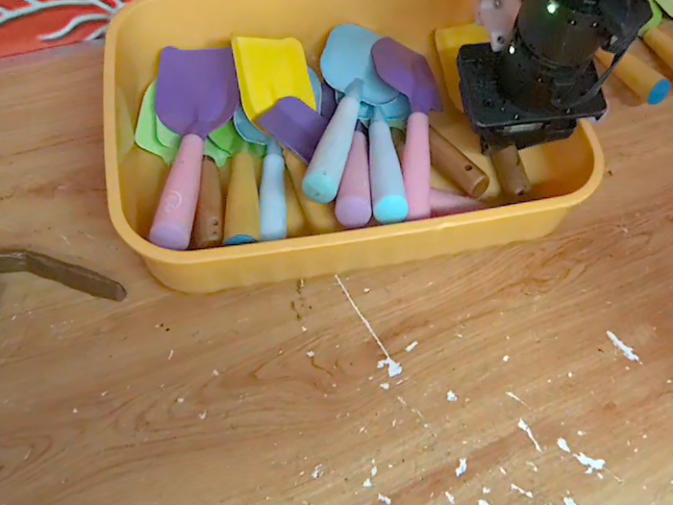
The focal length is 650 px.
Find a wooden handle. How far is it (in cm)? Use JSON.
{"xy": [451, 164], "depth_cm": 52.3}
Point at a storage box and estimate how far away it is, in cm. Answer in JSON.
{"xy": [407, 7], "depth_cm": 57.2}
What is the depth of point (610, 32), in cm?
38.3
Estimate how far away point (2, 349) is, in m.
0.422
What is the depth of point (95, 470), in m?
0.390
